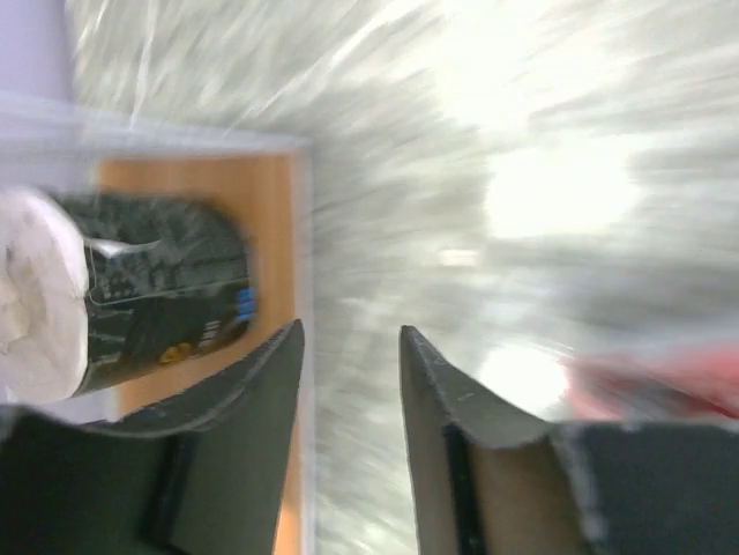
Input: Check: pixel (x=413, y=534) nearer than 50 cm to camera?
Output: yes
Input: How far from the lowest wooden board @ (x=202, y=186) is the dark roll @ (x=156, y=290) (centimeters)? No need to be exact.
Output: ~10 cm
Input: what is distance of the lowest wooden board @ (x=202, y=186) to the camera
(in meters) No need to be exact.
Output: ~0.28 m
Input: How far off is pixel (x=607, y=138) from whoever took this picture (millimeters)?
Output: ~179 mm
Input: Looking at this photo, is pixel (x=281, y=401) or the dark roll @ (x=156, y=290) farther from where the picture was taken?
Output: the dark roll @ (x=156, y=290)
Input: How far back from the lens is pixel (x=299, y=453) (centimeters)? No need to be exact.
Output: ~28 cm
